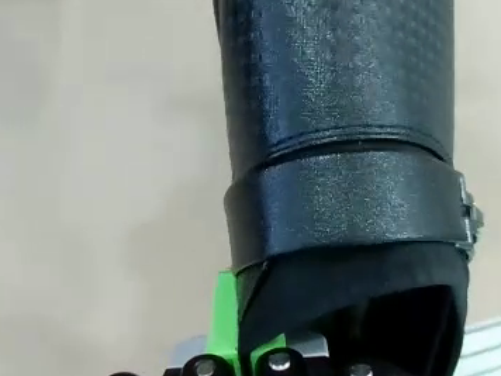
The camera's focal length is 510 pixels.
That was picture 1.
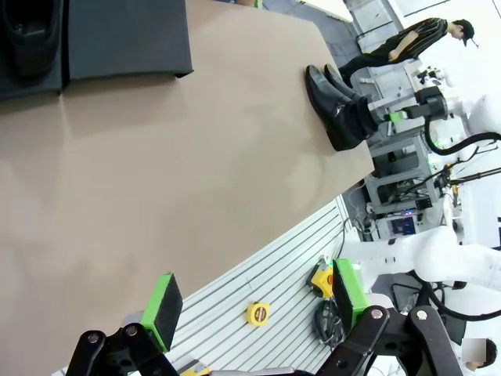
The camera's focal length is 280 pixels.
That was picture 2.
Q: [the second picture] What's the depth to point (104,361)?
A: 8.8 cm.
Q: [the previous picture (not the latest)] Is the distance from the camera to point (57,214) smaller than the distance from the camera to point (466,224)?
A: No.
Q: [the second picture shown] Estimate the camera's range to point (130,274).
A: 38.7 cm.
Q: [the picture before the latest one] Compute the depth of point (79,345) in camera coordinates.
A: 35.2 cm.
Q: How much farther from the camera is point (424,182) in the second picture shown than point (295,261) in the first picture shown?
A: 227.0 cm.
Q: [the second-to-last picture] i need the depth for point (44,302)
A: 34.6 cm.
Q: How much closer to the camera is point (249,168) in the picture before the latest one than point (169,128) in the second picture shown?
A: 35.8 cm.
